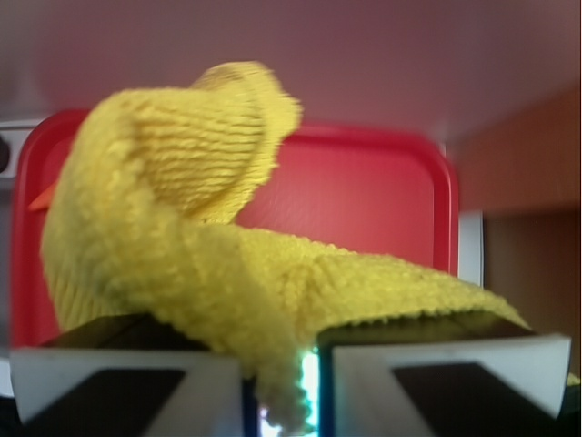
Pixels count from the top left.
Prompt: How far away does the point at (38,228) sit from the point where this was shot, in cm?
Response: I'd say 25.3 centimetres.

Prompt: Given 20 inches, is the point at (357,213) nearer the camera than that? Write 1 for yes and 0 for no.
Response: 1

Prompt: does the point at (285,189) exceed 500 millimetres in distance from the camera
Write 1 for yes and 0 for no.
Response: 0

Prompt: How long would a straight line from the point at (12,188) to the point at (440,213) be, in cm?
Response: About 41.3 centimetres, straight-line.

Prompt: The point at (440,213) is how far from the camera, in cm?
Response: About 29.1 centimetres from the camera.

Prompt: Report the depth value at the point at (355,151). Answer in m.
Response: 0.288 metres, roughly.

